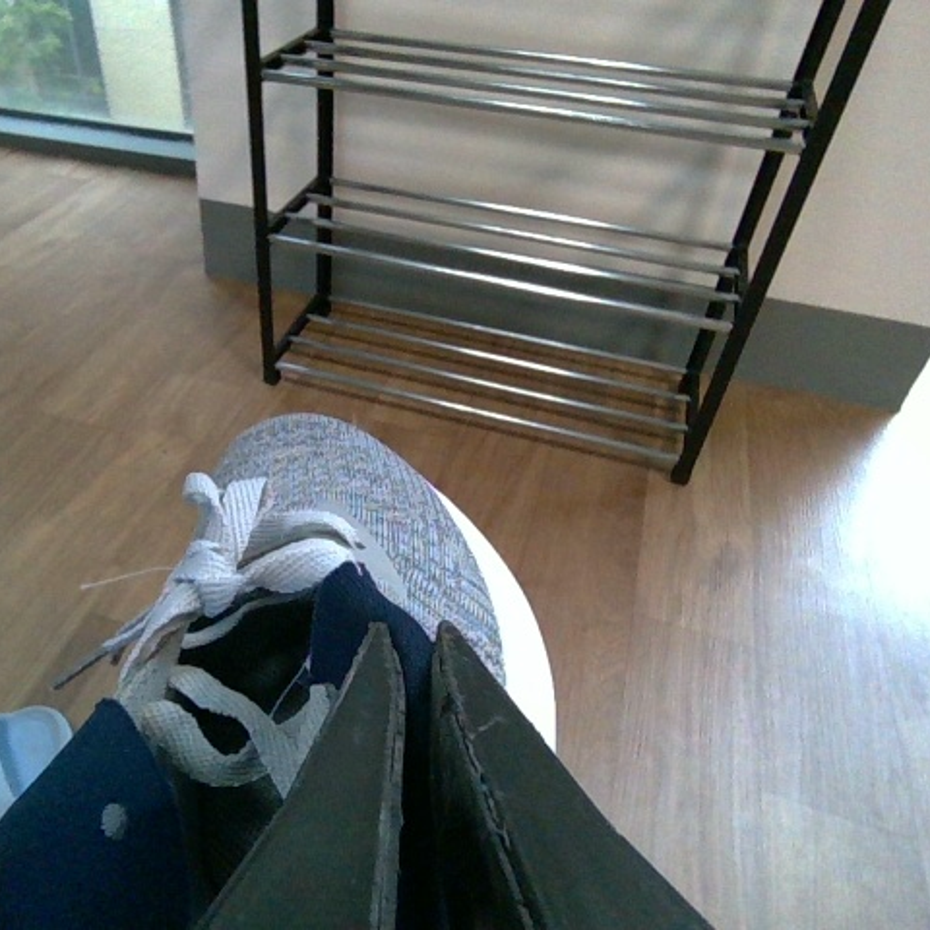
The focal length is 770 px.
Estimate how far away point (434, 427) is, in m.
0.912
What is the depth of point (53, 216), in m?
1.374
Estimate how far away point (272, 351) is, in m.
0.960
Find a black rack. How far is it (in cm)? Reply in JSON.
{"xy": [630, 405], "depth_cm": 95.4}
